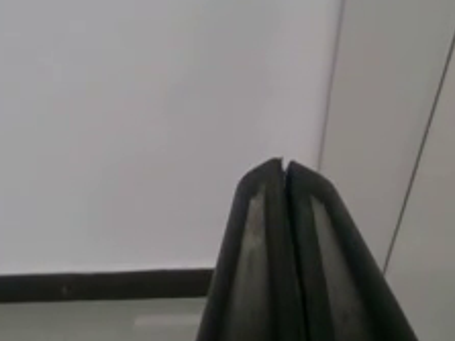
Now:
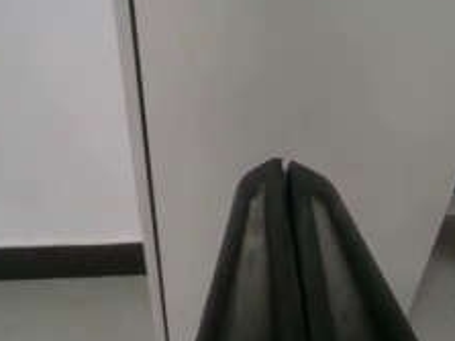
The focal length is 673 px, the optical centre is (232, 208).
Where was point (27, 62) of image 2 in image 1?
[222, 113]
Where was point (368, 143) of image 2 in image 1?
out of view
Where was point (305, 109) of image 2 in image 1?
out of view
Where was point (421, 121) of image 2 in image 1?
out of view
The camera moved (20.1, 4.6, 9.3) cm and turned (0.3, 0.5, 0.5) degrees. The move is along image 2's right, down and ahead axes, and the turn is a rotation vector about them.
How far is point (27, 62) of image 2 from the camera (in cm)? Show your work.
Match in image 1: (222, 113)
Lens distortion: small
With the camera's turn undone = (222, 113) rotated by (-0.3, -0.5, -0.5) degrees = (215, 117)
Parallax in x = 215 - 27 = 188 px
Pixels from centre = 215 - 232 = -17 px
Depth = (focal length × move right - pixels from centre × move ahead) / parallax = (673 × 20.1 - (-17) × 9.3) / 188 = (13527.3 - (-158.1)) / 188 = 13685.4 / 188 = 72.8 cm
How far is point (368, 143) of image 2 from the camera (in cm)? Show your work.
Match in image 1: out of view, so can't triangulate
Depth ≈ 47.9 cm
